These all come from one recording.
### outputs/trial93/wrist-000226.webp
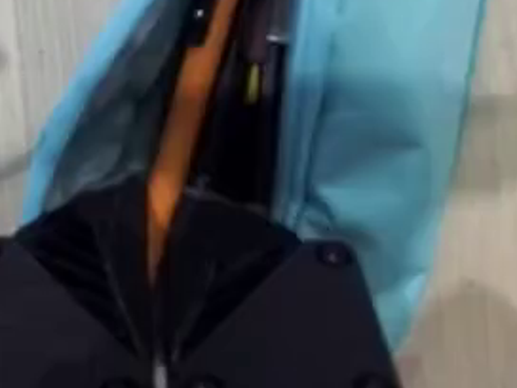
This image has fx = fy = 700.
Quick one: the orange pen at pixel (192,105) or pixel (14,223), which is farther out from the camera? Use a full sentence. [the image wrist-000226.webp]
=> Between pixel (14,223) and the orange pen at pixel (192,105), the one lying at greater depth is pixel (14,223).
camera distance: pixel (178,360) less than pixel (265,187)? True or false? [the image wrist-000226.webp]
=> True
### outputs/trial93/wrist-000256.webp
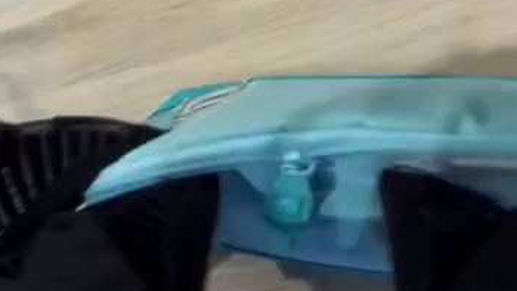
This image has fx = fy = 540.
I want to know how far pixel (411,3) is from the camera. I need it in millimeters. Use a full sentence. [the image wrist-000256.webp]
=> The distance between the camera and pixel (411,3) comes out to 248mm.
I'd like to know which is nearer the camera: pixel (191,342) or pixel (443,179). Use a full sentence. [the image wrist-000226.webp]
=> Between pixel (191,342) and pixel (443,179), the one more in the foreground is pixel (191,342).
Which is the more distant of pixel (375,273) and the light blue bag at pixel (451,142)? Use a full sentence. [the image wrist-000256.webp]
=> Of pixel (375,273) and the light blue bag at pixel (451,142), the more remote from the camera is pixel (375,273).
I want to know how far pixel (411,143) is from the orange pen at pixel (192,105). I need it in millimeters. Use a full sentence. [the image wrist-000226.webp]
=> Measured point to point, pixel (411,143) and the orange pen at pixel (192,105) are 58mm apart.
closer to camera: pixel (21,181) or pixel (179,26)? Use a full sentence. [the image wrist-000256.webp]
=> Between pixel (21,181) and pixel (179,26), the one more in the foreground is pixel (21,181).
